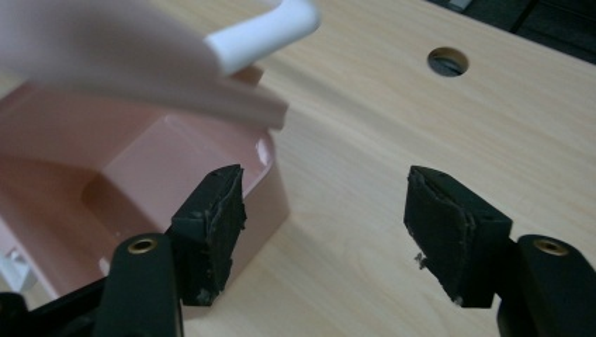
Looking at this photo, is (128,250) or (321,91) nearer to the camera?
(128,250)

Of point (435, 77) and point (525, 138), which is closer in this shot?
point (525, 138)

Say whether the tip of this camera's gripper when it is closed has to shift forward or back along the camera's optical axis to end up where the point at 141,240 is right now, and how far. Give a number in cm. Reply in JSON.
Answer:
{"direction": "back", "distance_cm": 4.4}

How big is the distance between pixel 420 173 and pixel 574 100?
382 millimetres

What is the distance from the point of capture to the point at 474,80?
364 millimetres

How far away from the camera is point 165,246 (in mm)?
66

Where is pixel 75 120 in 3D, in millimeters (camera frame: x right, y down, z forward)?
(-216, -48, 296)

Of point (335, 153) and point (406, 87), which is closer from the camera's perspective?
point (335, 153)

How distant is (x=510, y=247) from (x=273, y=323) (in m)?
0.245

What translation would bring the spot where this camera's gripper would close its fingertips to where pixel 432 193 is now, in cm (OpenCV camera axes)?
(2.8, -0.2, -2.9)

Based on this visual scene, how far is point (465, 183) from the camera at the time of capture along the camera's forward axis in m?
0.311

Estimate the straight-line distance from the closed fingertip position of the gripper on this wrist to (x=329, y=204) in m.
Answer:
0.204

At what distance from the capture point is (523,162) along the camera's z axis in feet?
1.035

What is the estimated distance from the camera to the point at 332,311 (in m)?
0.270

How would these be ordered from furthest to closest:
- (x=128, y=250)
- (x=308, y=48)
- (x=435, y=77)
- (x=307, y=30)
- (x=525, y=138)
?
(x=308, y=48) → (x=435, y=77) → (x=525, y=138) → (x=307, y=30) → (x=128, y=250)

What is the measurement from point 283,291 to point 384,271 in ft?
0.312

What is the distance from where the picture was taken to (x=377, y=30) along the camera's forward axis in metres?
0.410

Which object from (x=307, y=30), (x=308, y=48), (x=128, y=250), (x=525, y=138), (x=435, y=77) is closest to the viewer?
(x=128, y=250)

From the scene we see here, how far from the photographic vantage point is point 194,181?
1.104 ft

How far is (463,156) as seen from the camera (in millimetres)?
323

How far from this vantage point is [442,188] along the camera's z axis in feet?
0.267

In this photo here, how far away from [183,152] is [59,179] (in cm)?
12.3

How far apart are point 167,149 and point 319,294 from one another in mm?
234

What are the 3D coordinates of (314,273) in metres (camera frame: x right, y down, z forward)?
(0.016, 0.097, 0.285)

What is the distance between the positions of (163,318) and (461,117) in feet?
1.214

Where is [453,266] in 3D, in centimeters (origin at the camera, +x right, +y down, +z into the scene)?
(3.9, 2.4, 7.5)

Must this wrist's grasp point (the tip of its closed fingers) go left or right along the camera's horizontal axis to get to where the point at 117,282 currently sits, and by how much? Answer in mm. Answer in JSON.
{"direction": "left", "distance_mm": 42}
